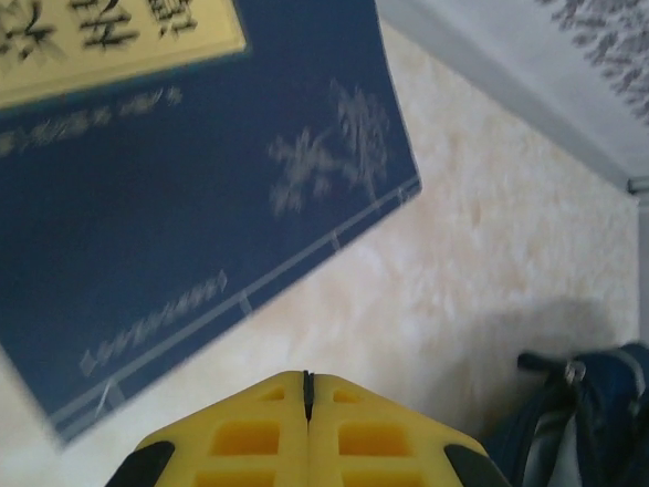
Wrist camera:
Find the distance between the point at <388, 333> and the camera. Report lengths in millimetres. around 216 millimetres
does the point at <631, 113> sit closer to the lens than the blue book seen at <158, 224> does no
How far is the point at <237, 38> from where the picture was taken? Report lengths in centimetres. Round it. around 15 centimetres
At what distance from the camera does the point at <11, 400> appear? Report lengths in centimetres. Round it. around 11 centimetres
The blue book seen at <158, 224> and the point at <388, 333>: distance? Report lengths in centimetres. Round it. around 13 centimetres
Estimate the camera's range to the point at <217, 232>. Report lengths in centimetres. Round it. around 14 centimetres
